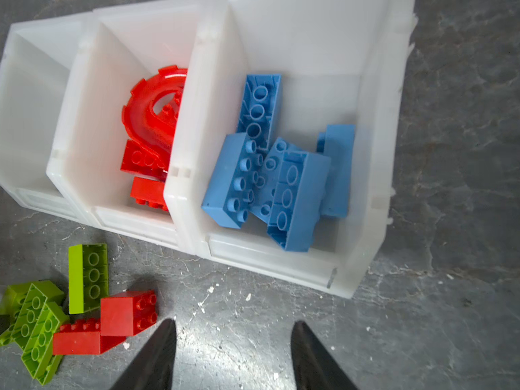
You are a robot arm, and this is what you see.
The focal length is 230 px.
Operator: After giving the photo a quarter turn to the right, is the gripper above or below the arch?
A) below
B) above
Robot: A)
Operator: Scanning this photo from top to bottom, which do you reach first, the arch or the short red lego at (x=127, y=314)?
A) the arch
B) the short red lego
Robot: A)
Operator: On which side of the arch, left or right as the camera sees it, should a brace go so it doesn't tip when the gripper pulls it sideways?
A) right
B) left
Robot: A)
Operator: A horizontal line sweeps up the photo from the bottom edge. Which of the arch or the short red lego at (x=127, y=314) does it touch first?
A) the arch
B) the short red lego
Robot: B)
